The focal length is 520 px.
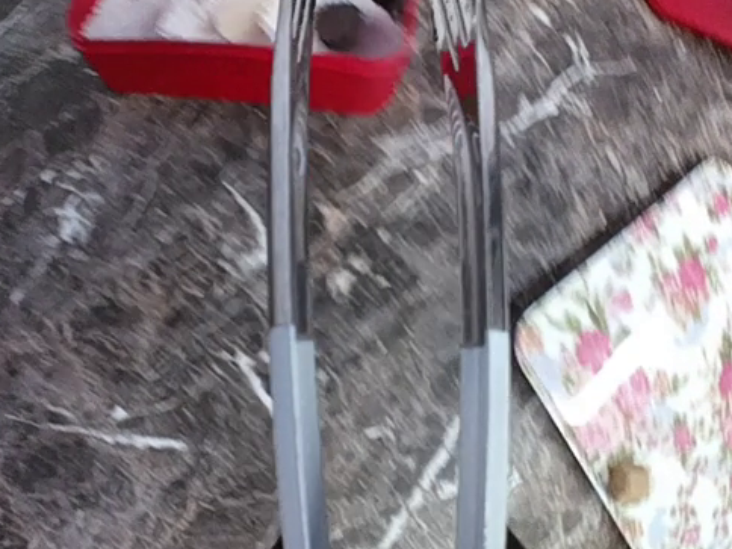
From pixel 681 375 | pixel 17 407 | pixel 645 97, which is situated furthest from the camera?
pixel 645 97

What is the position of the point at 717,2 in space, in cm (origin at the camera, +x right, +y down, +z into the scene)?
(29.6, -23.1, 32.7)

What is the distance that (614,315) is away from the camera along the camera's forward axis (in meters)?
0.29

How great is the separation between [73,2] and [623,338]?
369mm

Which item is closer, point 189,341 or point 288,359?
point 288,359

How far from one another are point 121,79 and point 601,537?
0.40m

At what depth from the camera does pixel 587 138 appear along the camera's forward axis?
300mm

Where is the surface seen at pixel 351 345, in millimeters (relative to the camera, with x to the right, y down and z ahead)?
(-8, 38, 274)

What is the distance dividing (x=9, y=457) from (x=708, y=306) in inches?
17.86

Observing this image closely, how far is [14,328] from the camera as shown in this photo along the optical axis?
0.26 metres

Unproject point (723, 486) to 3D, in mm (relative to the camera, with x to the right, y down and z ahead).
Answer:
(249, 149, 282)

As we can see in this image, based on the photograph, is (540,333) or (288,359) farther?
(540,333)

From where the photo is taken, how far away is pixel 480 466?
0.07m

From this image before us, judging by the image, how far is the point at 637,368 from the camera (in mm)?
285

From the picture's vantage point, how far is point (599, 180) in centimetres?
29.8

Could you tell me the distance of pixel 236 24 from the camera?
0.26 meters

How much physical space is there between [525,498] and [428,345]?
0.11 m

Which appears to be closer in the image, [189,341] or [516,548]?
[516,548]

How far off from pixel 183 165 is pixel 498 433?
0.831 feet

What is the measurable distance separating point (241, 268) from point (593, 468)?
23.4 cm

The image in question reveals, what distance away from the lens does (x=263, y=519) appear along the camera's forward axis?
26.0cm

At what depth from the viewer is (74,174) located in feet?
0.88

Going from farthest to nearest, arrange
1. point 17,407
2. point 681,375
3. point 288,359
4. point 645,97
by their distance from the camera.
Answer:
point 645,97, point 681,375, point 17,407, point 288,359
